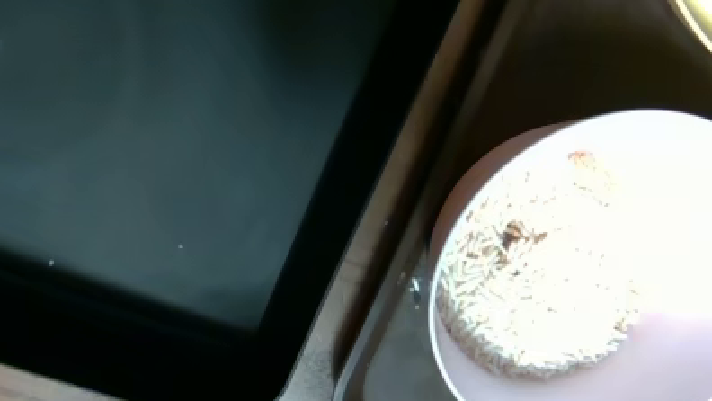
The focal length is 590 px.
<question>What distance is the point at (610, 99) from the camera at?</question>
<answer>Maybe 0.228 meters.</answer>
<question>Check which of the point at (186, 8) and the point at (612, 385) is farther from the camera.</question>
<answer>It would be the point at (612, 385).</answer>
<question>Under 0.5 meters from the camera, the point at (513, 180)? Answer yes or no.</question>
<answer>yes</answer>
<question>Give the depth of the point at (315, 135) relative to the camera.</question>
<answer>Estimated at 0.215 meters.</answer>
